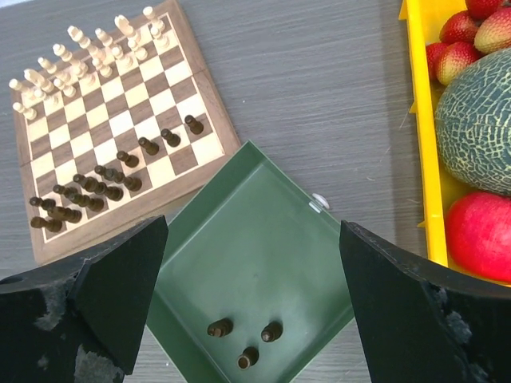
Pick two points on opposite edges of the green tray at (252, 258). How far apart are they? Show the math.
Actual size ≈ 19.7 cm
Edges: (173, 361), (321, 207)
Size in the image = √((321 − 173)² + (361 − 207)²) = 214 px
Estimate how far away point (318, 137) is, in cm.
36.2
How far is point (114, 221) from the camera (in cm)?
36.7
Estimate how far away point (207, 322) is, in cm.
33.4
